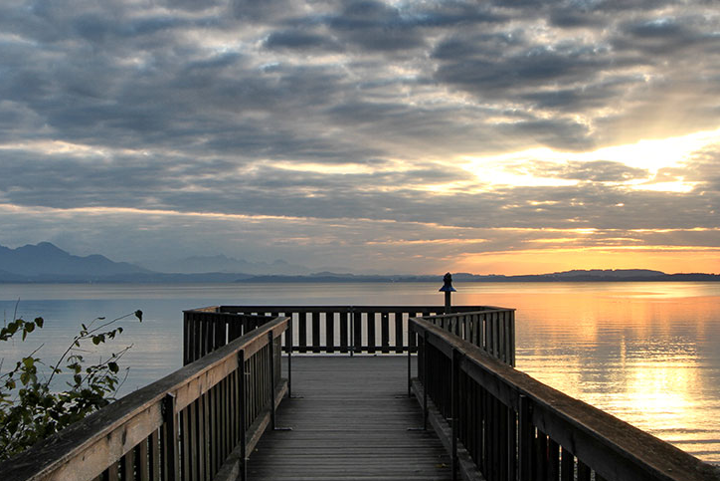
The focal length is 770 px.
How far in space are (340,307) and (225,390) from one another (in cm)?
968

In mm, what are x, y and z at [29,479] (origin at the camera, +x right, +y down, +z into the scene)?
(-935, 675, 2199)

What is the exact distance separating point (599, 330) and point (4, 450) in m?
53.0

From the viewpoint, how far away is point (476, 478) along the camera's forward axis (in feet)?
18.5

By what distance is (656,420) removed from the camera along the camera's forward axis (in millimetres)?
21294

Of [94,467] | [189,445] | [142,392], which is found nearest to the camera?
[94,467]

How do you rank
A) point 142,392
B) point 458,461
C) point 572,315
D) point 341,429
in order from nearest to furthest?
point 142,392 < point 458,461 < point 341,429 < point 572,315

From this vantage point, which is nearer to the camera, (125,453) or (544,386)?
(125,453)

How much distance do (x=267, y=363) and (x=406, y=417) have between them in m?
2.01

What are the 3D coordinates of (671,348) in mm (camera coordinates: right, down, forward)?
(16939, 5832, 42415)

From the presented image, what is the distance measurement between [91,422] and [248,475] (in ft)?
12.6

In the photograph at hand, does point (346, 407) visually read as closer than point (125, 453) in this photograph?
No

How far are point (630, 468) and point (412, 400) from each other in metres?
8.54

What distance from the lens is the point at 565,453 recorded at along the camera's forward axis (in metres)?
3.33

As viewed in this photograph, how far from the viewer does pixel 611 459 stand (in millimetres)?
2654

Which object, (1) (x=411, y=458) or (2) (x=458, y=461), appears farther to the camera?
(1) (x=411, y=458)

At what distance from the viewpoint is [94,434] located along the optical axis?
2820mm

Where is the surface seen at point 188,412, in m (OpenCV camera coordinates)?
(-1.03, 1.04, 4.68)

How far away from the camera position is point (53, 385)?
2474cm

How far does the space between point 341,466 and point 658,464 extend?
204 inches

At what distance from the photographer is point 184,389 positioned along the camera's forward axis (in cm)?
428

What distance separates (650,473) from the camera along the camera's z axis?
2227mm

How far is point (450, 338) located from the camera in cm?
665
